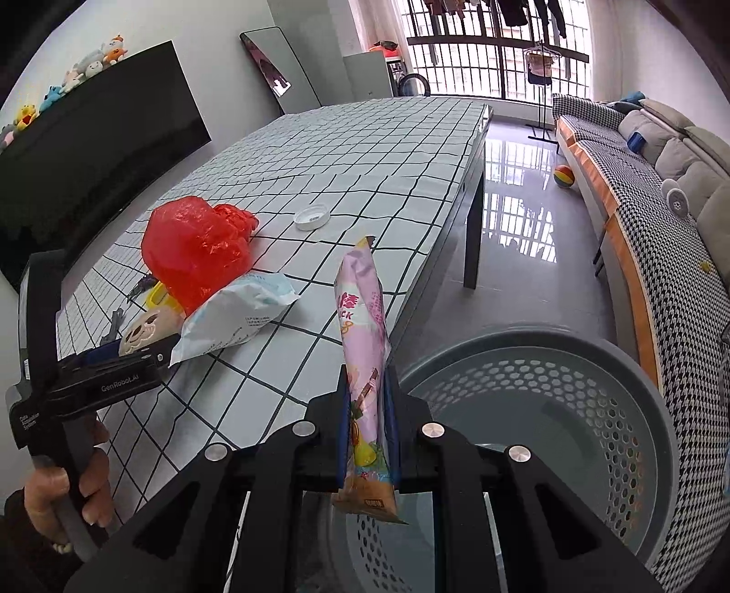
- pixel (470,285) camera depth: 1.121 m
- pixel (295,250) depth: 0.264 m
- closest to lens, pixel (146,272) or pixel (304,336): Pixel (304,336)
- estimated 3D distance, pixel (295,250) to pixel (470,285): 0.997 m
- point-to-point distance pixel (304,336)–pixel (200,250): 0.101 m
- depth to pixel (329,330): 0.194 m
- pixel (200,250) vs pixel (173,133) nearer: Pixel (200,250)
